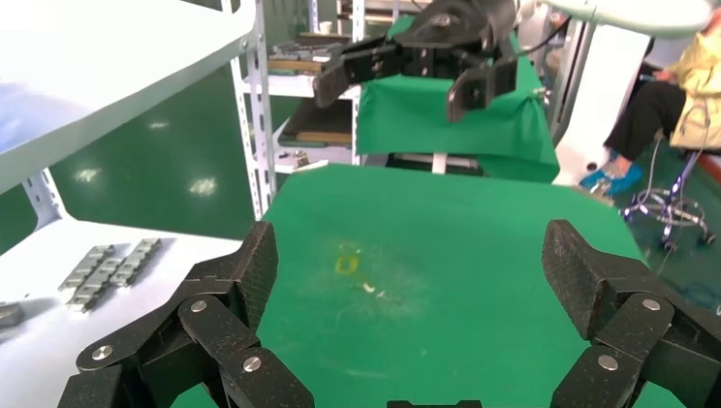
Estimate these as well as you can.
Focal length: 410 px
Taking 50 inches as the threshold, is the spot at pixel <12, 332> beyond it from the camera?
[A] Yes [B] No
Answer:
B
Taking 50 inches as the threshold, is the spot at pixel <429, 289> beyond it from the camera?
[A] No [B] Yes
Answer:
A
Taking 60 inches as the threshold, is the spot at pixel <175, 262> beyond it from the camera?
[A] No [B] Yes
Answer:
A
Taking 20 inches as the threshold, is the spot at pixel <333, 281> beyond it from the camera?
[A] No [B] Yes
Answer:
B
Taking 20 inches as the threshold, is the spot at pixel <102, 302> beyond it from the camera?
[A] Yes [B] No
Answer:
A
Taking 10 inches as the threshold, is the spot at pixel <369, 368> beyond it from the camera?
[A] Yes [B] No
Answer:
A
